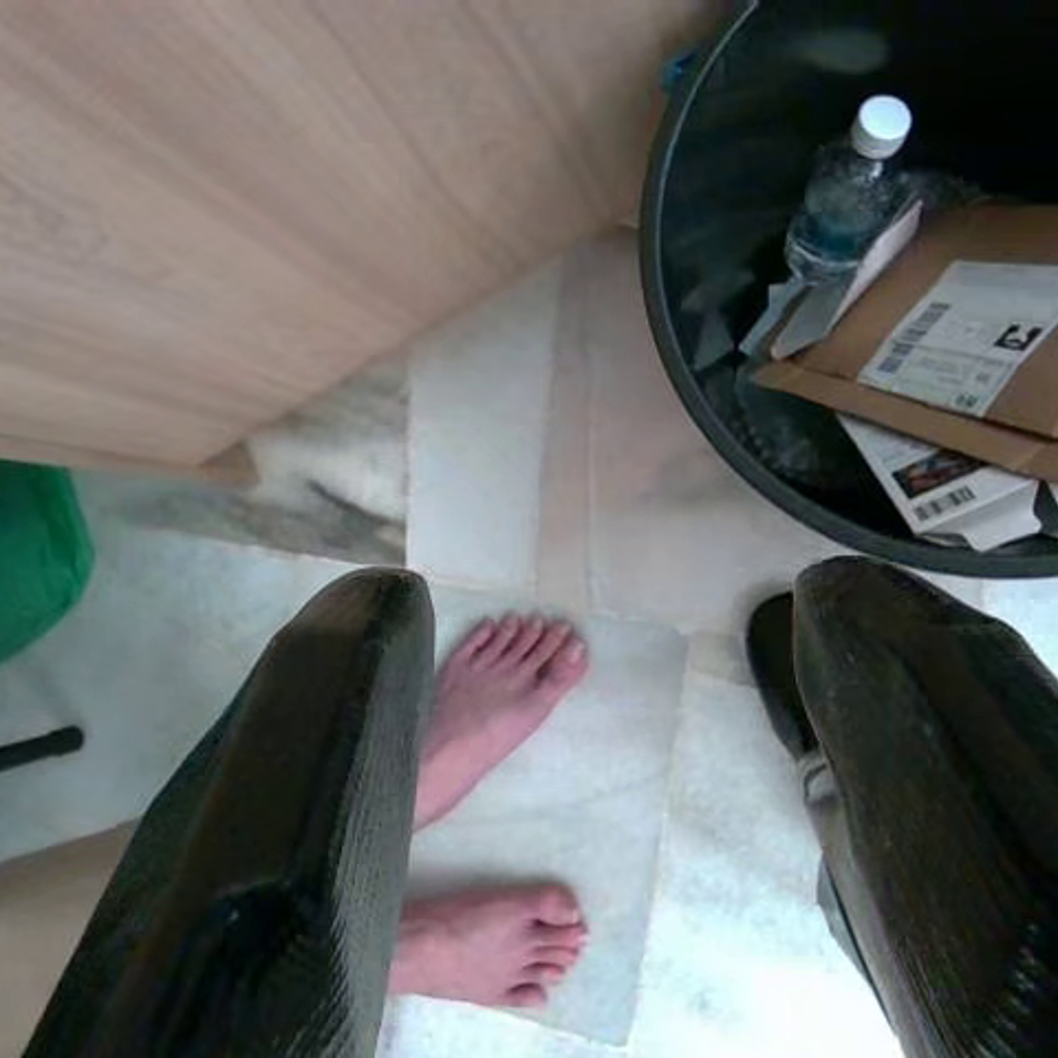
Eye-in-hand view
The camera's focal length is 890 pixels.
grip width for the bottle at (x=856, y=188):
5.0 centimeters
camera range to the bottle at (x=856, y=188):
48.1 centimeters
